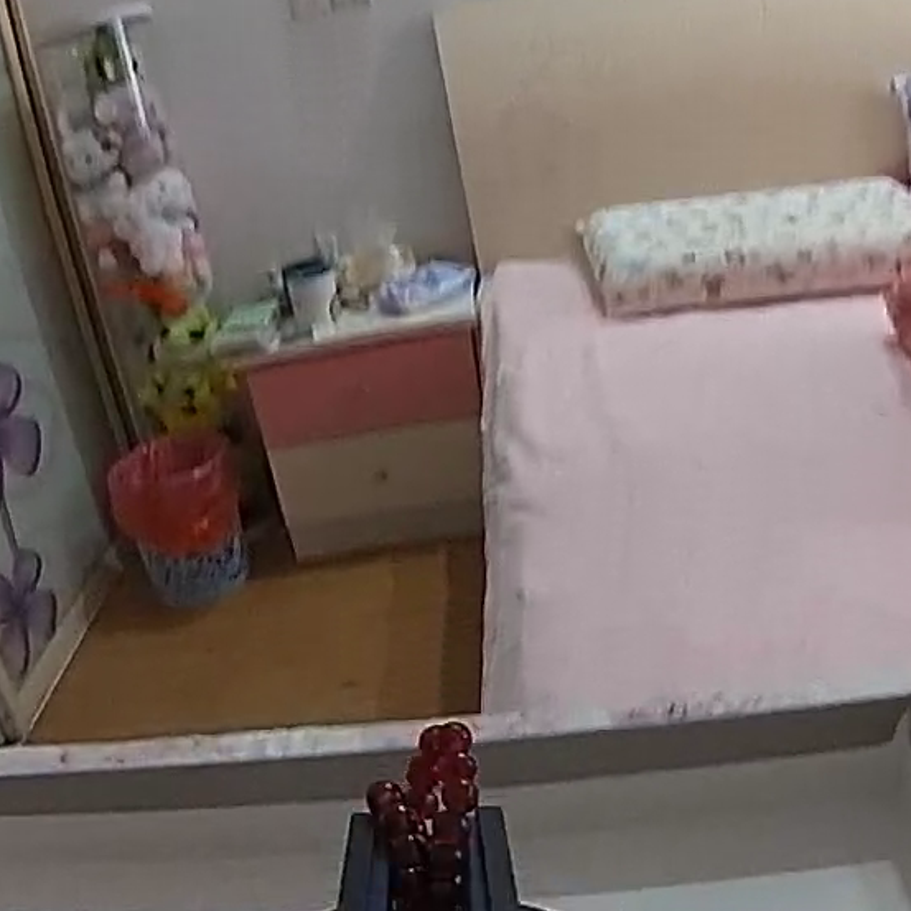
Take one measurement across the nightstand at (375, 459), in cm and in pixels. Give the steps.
True size ~ 46.7 cm
Endpoints: (352, 317), (390, 545)
Size in pixels = sqrt((390 - 352)**2 + (545 - 317)**2) = 231 px
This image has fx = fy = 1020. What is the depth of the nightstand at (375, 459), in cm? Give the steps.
Distance from the camera = focal length * true size / size in pixels = 1020 * 46.7 / 231 = 206.2 cm
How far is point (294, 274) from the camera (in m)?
2.006
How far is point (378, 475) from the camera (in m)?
2.002
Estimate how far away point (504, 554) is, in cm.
110.1
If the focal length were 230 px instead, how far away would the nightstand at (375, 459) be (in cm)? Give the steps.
Distance from the camera = focal length * true size / size in pixels = 230 * 46.7 / 231 = 46.5 cm
